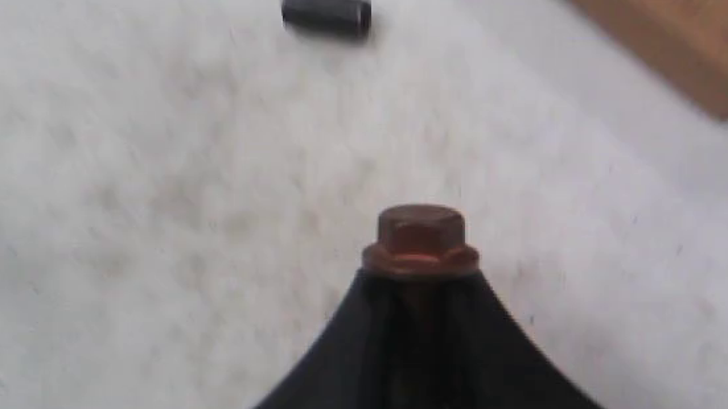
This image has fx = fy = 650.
* **the cardboard box distance from viewpoint:** 27 centimeters
* **the copper-coloured bolt located at [420, 246] distance to camera:** 11 centimeters
